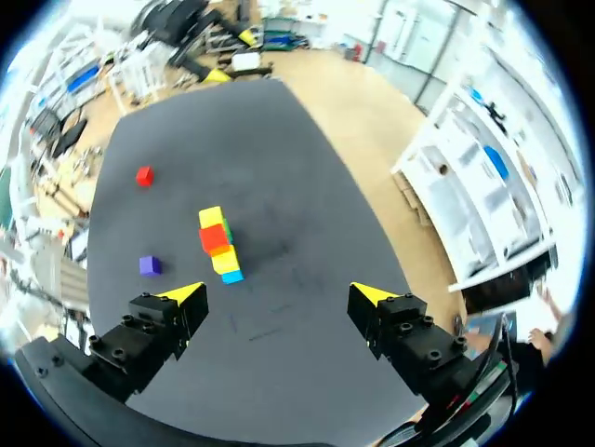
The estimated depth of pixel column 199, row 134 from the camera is 18.4 in.
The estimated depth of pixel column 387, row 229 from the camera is 48.0 in.
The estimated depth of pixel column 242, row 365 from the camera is 9.9 in.
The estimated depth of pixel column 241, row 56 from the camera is 65.5 in.
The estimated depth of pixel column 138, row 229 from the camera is 13.2 in.
